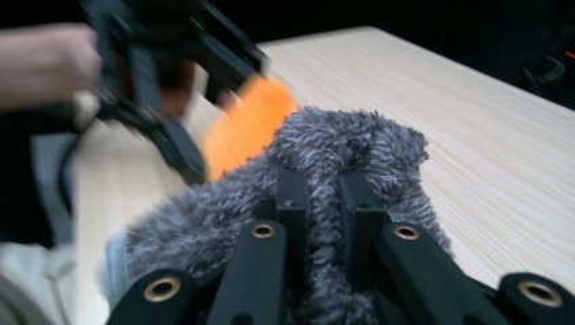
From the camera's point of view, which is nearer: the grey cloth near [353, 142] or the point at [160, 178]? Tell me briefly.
The grey cloth near [353, 142], by the look of it.
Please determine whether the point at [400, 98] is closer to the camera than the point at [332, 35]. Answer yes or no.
Yes.
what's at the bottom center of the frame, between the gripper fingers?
a fuzzy grey cloth
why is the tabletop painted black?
it isn't, it's light wood-coloured
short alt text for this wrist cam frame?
Gripper holding fluffy fabric over a table
